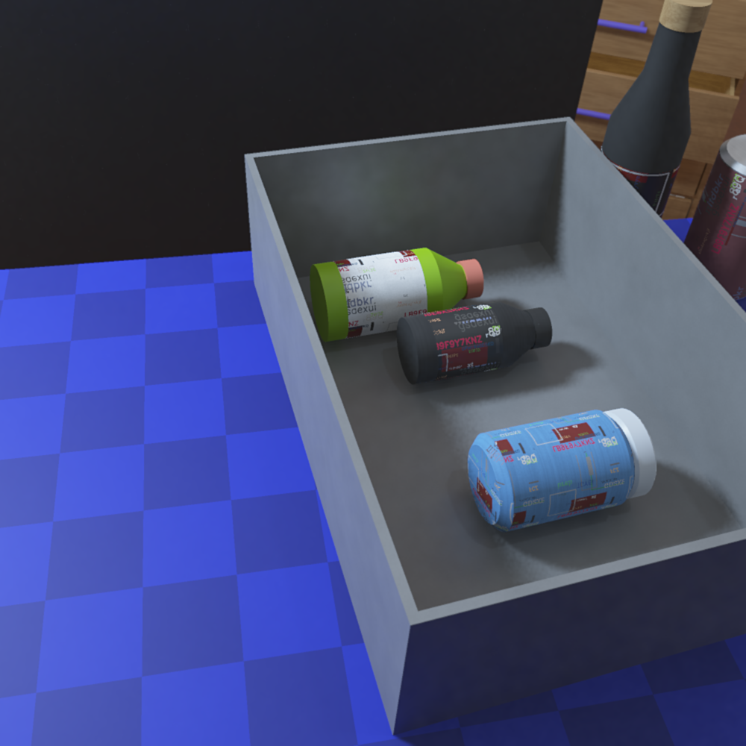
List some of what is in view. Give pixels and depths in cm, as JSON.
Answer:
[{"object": "bottle", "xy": [468, 339], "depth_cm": 58.4}]

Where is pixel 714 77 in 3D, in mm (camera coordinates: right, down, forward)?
(739, -639, 1804)

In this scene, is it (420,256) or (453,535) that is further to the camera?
(420,256)

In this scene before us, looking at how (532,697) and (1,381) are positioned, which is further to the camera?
(1,381)

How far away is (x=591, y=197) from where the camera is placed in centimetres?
64.0

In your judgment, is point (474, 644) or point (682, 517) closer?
point (474, 644)

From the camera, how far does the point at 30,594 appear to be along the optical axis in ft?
1.58

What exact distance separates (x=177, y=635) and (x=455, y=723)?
0.16 metres

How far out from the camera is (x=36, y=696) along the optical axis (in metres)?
0.44

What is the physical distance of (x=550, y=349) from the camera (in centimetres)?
64.3

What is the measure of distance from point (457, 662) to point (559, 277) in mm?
398

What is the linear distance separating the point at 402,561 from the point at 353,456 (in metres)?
0.12

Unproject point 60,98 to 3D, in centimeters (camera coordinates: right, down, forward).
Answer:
(-35.6, -31.4, 95.0)

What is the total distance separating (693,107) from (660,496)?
1.29m

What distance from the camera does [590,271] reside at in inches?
26.07

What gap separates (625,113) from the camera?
605mm

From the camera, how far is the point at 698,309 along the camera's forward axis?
1.762ft

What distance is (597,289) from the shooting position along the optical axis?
0.66m
